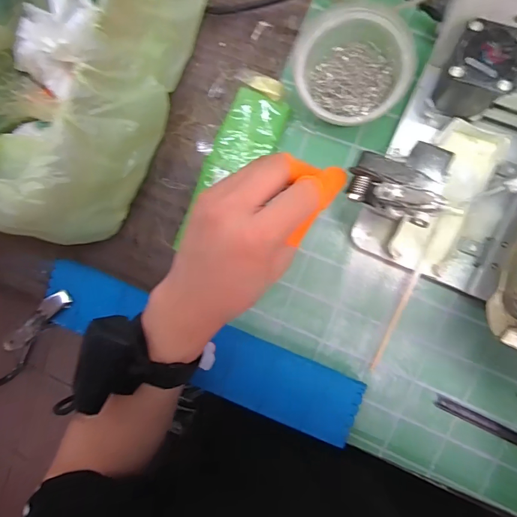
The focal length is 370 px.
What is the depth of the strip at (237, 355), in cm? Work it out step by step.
Opposite edges: (48, 288), (355, 415)
Physical size ≈ 35.1 cm
Apparent size = √((355 − 48)² + (415 − 288)²) = 332 px
Distance from the camera = focal length × physical size / apparent size = 370 × 35.1 / 332 = 39.1 cm
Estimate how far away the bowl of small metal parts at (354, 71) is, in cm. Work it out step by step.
Opposite edges: (291, 63), (417, 63)
Physical size ≈ 11.5 cm
Apparent size = 417 − 291 = 126 px
Distance from the camera = focal length × physical size / apparent size = 370 × 11.5 / 126 = 33.8 cm
